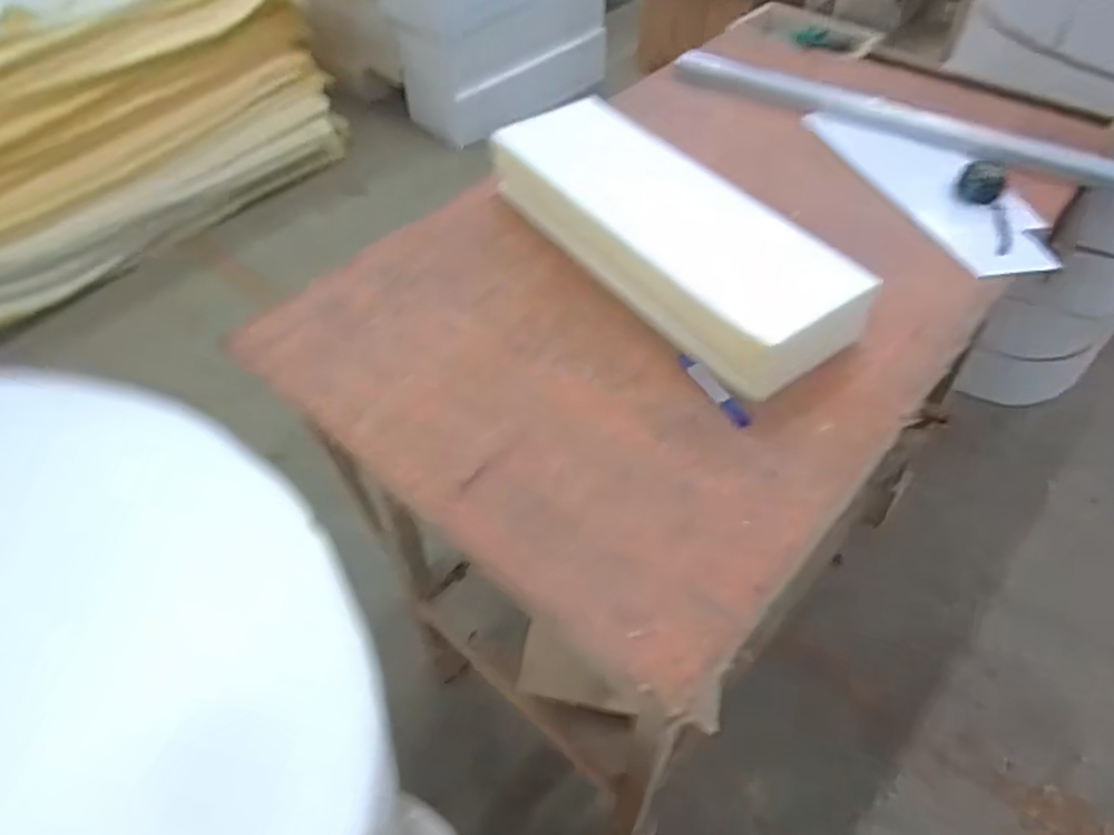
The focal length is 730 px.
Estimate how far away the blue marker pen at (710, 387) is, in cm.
86.6
